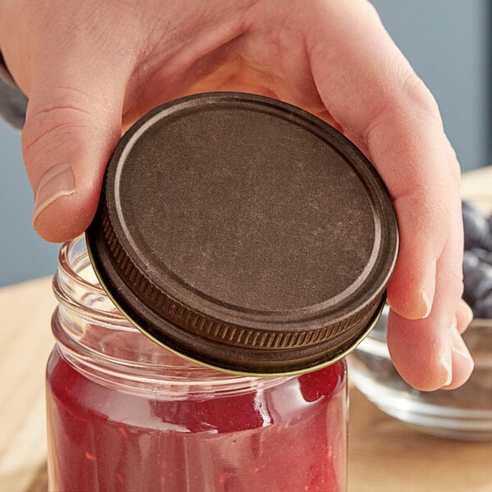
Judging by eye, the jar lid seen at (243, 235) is eleven inches from the camera.
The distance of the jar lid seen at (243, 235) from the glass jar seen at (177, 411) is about two inches.
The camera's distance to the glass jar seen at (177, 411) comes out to twelve inches.
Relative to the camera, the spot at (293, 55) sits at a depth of fifteen inches.
